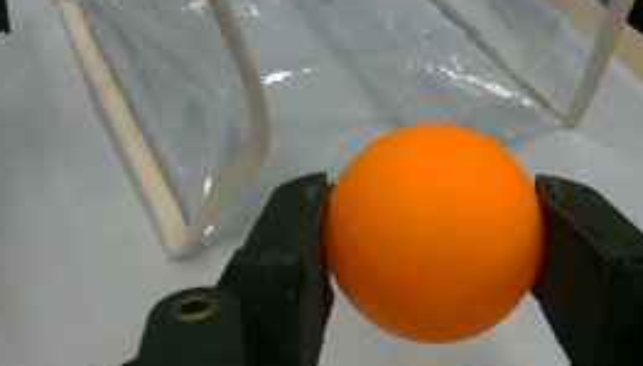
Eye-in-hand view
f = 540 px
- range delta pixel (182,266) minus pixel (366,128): -2.6 inches.
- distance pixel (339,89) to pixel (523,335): 6.8 inches.
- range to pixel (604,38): 10.3 inches.
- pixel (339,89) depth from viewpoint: 12.5 inches.
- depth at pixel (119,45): 12.6 inches.
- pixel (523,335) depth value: 8.7 inches.
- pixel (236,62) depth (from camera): 6.6 inches.
